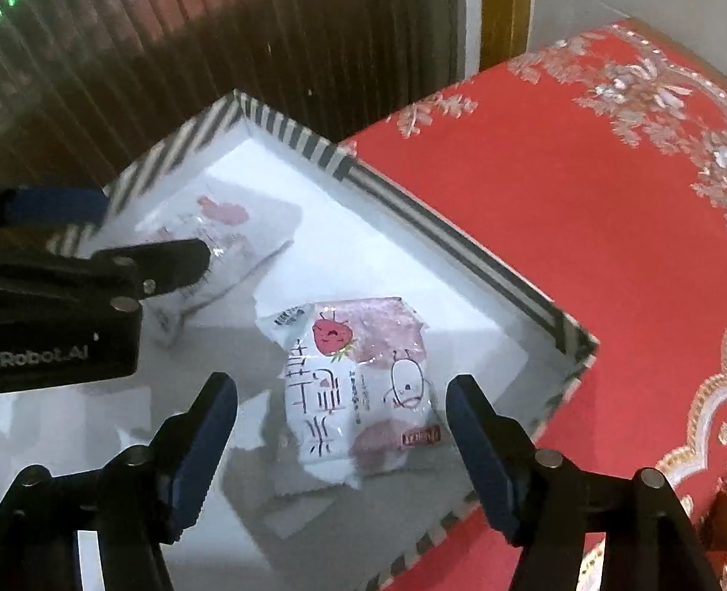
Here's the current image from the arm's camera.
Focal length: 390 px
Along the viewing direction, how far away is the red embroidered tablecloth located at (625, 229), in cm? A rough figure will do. 17 cm
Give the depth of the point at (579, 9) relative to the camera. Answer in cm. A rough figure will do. 36 cm
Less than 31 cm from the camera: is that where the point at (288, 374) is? yes
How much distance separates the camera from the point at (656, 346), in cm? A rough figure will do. 14 cm
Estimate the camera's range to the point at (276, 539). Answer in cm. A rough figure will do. 12 cm
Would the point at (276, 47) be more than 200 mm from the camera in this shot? yes
